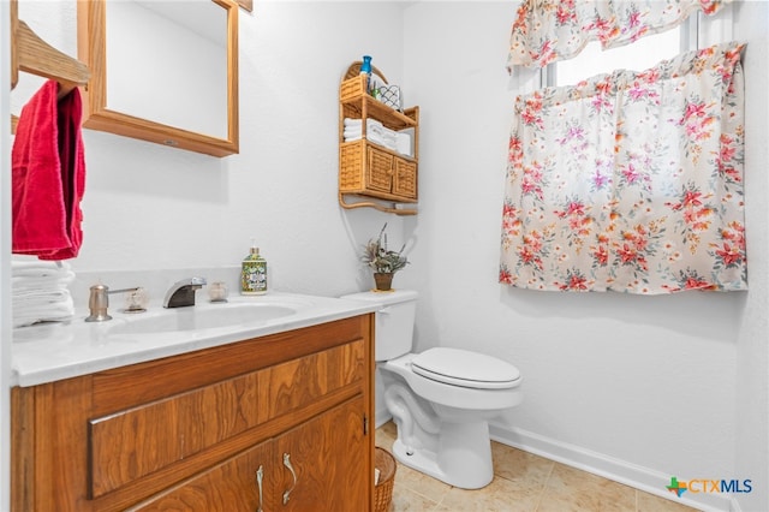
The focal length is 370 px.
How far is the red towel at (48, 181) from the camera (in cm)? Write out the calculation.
Endpoints: (48, 80), (48, 260)
True size ≈ 31.1 cm
Size in pixels = 260 - 80 = 180 px
Depth = focal length · true size / size in pixels = 370 · 31.1 / 180 = 63.9 cm
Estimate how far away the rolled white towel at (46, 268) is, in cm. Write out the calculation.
Endpoints: (11, 268), (71, 269)
True size ≈ 12.2 cm
Size in pixels = √((71 - 11)² + (269 - 268)²) = 60 px
Depth = focal length · true size / size in pixels = 370 · 12.2 / 60 = 75.2 cm
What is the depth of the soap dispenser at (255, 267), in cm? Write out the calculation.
Endpoints: (254, 245), (254, 294)
True size ≈ 17.0 cm
Size in pixels = 294 - 245 = 49 px
Depth = focal length · true size / size in pixels = 370 · 17.0 / 49 = 128.4 cm
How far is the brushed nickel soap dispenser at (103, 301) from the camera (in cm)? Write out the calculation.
Endpoints: (89, 289), (140, 289)
True size ≈ 11.7 cm
Size in pixels = 140 - 89 = 51 px
Depth = focal length · true size / size in pixels = 370 · 11.7 / 51 = 84.9 cm
